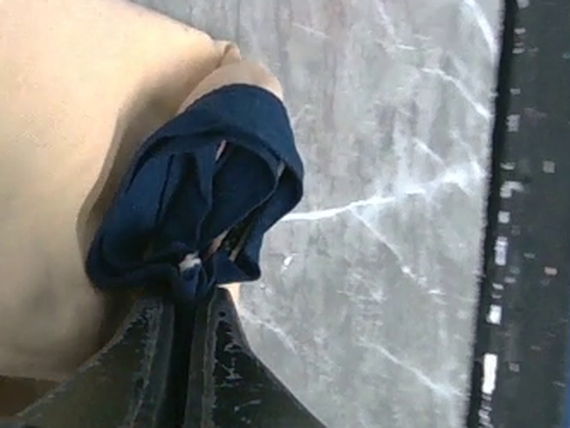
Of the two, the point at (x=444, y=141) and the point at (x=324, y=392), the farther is the point at (x=444, y=141).
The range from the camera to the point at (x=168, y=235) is 13.0 centimeters.
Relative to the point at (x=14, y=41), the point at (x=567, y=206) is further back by 16.9 centimeters.
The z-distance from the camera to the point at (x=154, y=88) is 13.8 centimeters.
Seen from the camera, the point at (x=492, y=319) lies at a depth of 25.4 centimeters.
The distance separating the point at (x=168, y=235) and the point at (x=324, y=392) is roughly 8.4 centimeters.
